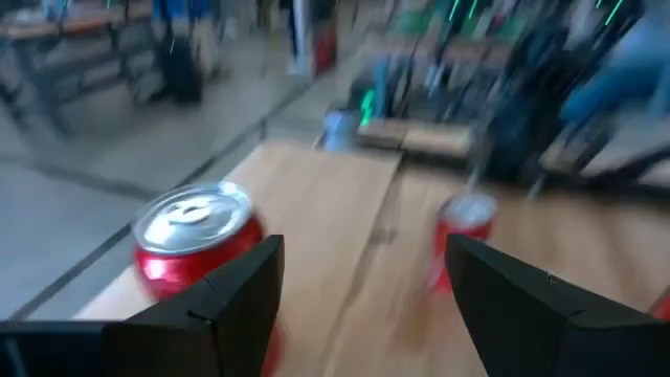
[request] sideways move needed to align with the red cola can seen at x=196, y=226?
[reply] 0.075 meters left
